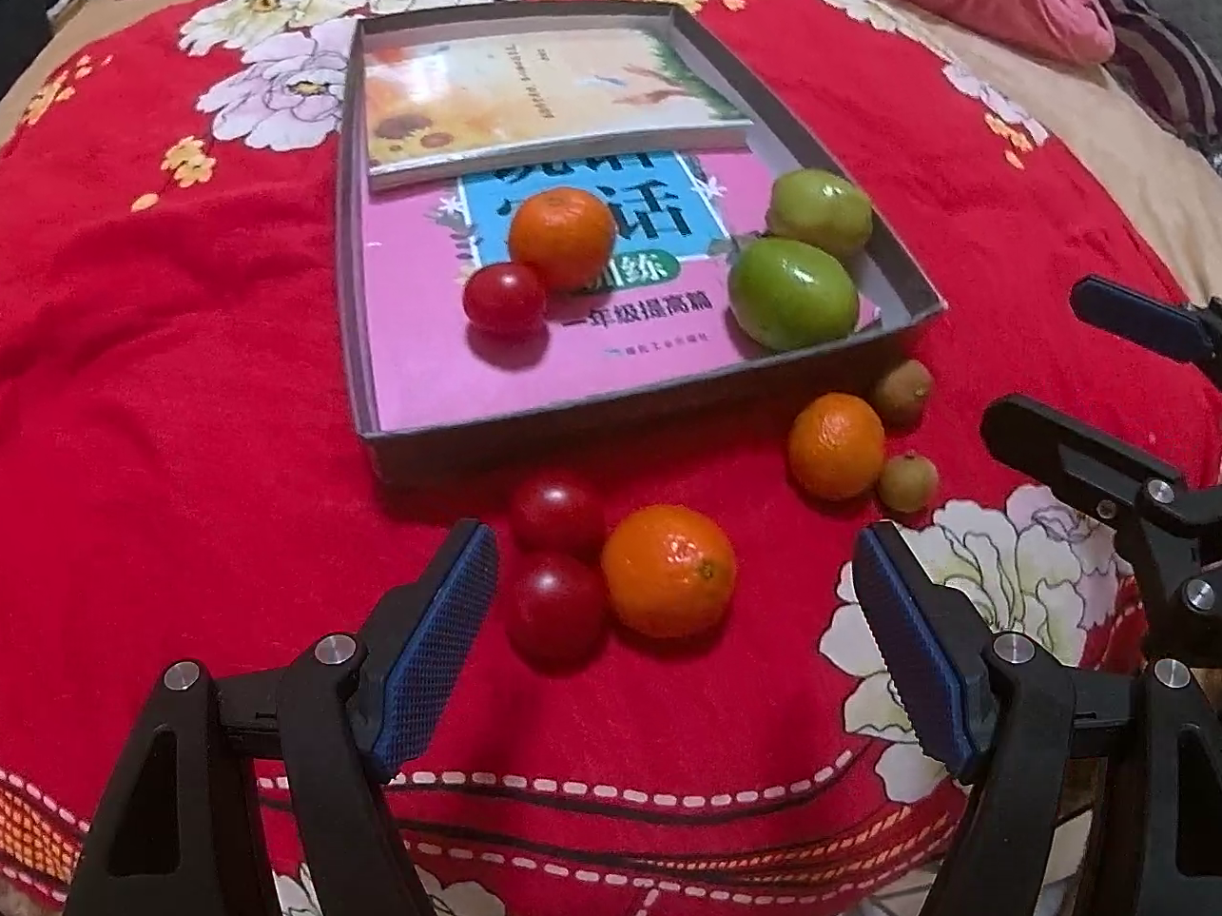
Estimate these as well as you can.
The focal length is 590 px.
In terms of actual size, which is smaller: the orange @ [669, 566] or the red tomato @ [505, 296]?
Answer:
red tomato
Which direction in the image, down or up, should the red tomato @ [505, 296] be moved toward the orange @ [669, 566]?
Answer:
down
